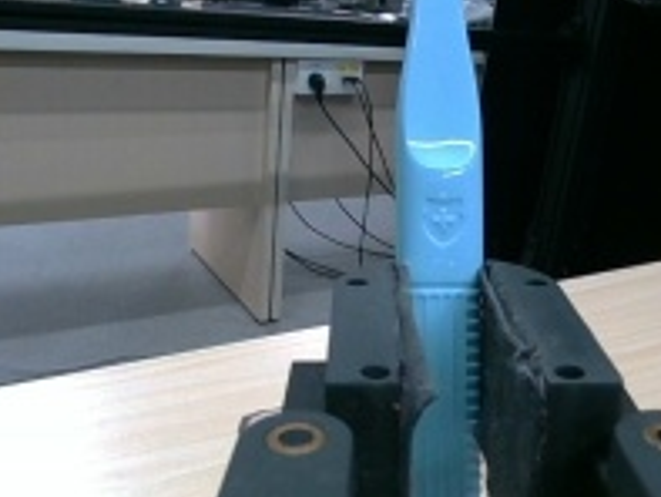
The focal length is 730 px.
Q: what is distance of point 41,102 to the camera
A: 1608 mm
Q: Now determine: point 293,300 or point 565,448, which is farther from the camera?
A: point 293,300
Q: Checking: how far is point 417,206 from my camera right now?
A: 105 mm
